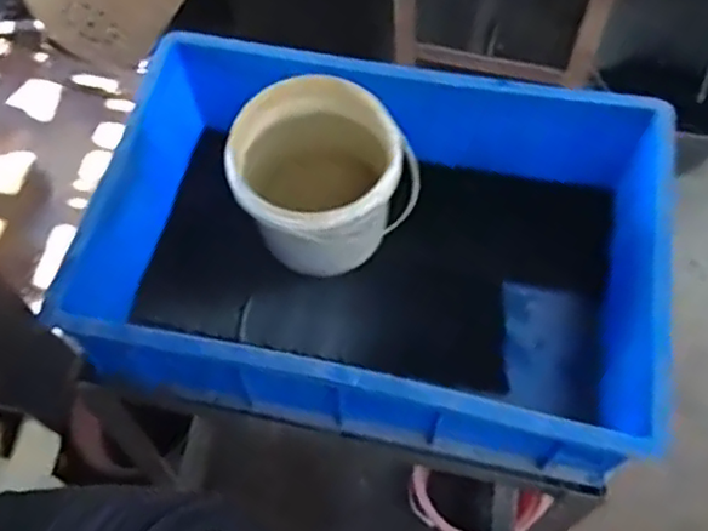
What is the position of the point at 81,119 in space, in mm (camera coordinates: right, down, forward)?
(-600, -322, 1644)

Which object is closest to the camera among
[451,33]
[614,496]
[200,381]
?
[200,381]

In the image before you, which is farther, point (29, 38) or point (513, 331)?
point (29, 38)

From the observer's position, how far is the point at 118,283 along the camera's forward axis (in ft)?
2.395

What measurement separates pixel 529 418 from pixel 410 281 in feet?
0.828

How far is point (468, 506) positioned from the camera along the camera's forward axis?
1207 millimetres

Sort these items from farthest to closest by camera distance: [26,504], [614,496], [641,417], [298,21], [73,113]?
[73,113] → [298,21] → [614,496] → [641,417] → [26,504]

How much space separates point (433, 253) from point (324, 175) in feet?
0.482

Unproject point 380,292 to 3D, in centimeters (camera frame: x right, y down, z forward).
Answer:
(2.8, 2.9, 79.0)

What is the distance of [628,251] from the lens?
2.402 ft

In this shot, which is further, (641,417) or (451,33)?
(451,33)

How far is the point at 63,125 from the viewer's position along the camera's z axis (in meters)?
1.639

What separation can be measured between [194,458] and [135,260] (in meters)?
0.524

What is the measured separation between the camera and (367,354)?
768mm

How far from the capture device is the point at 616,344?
69.9cm

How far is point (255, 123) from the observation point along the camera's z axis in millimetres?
716

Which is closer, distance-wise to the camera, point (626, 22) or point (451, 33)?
point (626, 22)

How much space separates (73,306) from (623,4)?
148.3 centimetres

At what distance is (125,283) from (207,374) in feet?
0.437

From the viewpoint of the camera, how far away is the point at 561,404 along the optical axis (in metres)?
0.712

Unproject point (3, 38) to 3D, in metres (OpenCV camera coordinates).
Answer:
(-0.818, -0.530, 1.736)

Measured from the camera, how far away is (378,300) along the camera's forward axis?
0.786 meters

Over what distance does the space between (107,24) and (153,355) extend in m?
0.957
